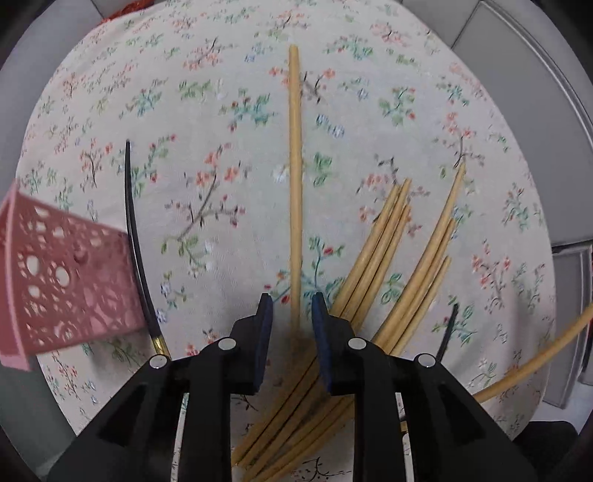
Estimate the distance that separates point (464, 115) and point (253, 143). Give it in inches.
Answer: 8.0 inches.
ok so point (464, 115) and point (447, 342), which one is further away from the camera in this shot
Answer: Point (464, 115).
What's the straight distance from point (277, 307) over to point (438, 270) (inches)?
Answer: 4.3 inches.
Give me the depth of point (253, 143). Give it in inches.
Answer: 5.8 inches.
